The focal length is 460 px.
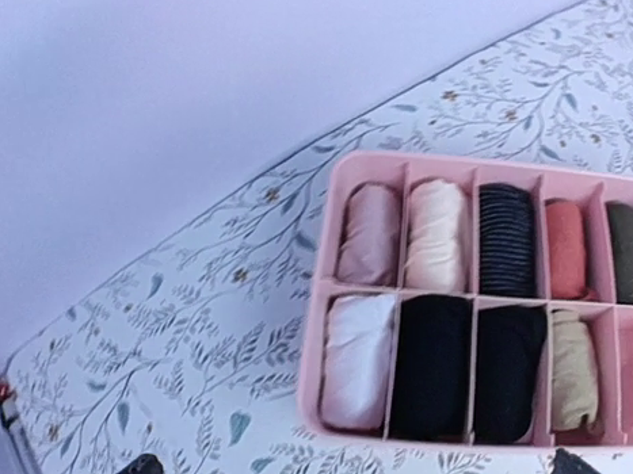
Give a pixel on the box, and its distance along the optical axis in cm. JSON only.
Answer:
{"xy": [363, 428], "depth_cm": 32.2}

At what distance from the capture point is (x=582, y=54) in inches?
20.50

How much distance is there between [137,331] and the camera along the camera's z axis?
433 mm

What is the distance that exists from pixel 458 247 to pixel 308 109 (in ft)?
0.696

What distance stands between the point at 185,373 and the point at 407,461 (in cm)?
21.5

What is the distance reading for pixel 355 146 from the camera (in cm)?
49.3

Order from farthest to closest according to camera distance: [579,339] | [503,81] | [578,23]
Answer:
[578,23]
[503,81]
[579,339]

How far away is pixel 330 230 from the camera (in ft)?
1.251

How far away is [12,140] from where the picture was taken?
0.289m

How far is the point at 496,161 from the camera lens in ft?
1.202

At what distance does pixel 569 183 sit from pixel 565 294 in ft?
0.341

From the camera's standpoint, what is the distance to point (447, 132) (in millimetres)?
487

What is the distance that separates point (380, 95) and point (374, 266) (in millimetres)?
238

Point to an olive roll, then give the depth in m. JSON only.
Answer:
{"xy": [628, 252], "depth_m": 0.334}

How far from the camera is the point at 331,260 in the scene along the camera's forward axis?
370 millimetres

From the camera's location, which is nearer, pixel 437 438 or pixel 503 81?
pixel 437 438

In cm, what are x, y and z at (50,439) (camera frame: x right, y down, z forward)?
(-27.8, 20.4, 39.3)

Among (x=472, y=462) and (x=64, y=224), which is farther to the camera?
(x=64, y=224)

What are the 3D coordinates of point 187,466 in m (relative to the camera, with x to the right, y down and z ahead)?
(-0.119, 0.203, 0.369)
